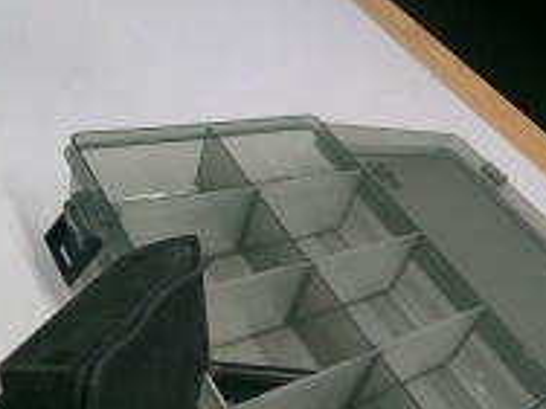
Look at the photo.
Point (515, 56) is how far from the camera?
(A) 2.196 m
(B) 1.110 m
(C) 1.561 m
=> C
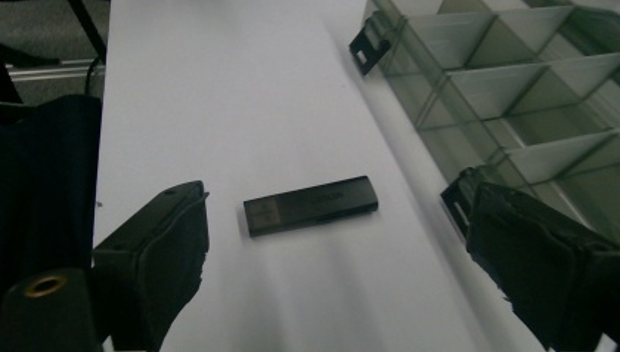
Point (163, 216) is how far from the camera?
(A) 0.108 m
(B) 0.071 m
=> B
